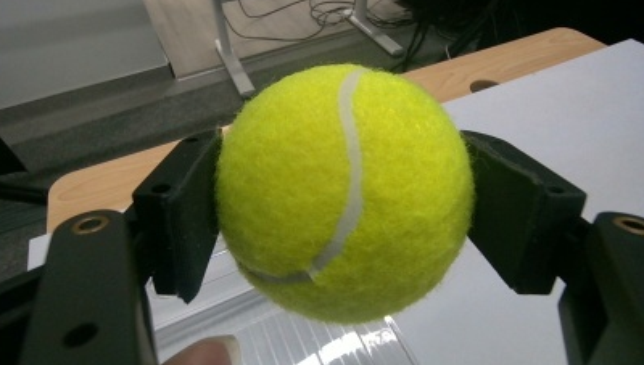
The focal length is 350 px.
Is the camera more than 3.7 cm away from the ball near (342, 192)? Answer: yes
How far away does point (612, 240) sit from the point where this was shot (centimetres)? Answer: 7 cm
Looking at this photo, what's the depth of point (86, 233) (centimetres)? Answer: 7 cm
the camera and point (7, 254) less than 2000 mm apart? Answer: yes
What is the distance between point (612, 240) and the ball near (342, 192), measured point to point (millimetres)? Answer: 53 mm
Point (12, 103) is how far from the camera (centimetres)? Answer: 145 cm
